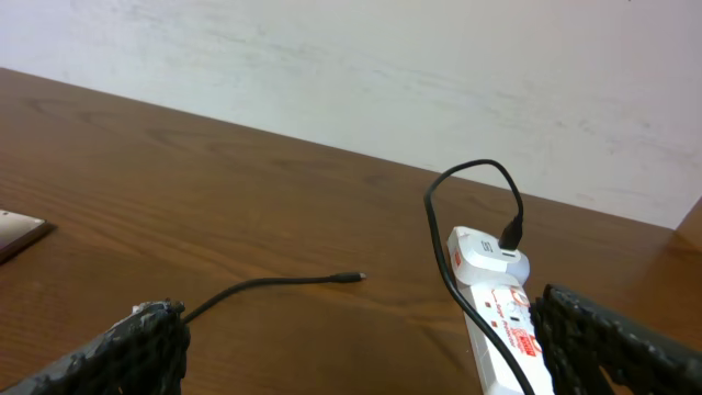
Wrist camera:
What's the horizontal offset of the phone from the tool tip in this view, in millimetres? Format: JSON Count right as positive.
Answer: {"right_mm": -284}
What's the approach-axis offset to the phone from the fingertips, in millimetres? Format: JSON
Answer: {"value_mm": 194}
